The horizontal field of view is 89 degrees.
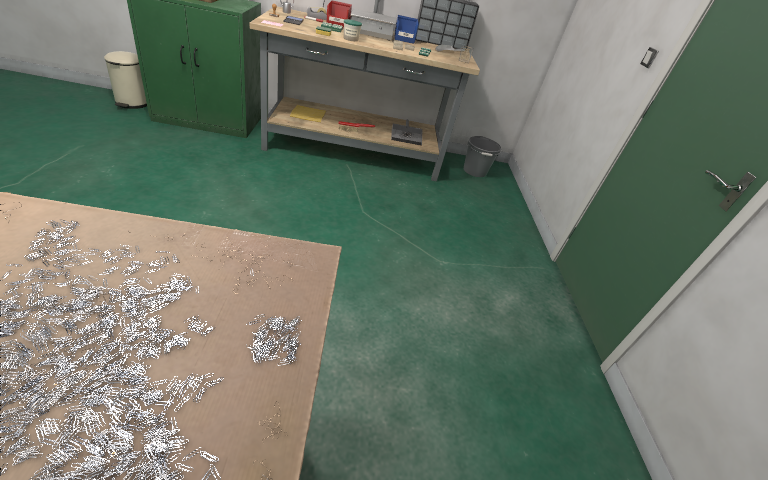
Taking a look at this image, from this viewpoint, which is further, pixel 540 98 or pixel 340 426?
pixel 540 98

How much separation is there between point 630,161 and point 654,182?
0.234 meters

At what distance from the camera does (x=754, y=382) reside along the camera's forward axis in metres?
1.285

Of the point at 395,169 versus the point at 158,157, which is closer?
the point at 158,157

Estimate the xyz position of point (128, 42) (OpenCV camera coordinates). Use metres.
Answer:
(-2.057, -1.590, 3.181)

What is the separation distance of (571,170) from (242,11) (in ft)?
7.996

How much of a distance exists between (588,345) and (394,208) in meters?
1.449

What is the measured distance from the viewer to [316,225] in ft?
8.108

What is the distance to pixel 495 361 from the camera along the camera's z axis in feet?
6.265

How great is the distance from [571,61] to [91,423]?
327.2 cm

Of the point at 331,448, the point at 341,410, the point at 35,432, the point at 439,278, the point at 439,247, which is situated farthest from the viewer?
the point at 439,247

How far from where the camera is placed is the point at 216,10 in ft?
8.558

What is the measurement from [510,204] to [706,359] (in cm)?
182.4

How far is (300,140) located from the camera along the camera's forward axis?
3316 millimetres

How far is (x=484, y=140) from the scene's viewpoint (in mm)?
3420

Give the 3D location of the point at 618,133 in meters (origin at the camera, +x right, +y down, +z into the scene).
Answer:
(1.296, -0.589, 2.184)

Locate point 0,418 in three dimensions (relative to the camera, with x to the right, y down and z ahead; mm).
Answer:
(-654, 304, 674)

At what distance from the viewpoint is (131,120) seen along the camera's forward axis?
120.51 inches

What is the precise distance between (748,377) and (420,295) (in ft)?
4.361

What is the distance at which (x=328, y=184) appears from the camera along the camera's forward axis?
112.80 inches

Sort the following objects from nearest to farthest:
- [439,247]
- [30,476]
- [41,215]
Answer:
[30,476] → [41,215] → [439,247]

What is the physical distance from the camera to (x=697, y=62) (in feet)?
5.664
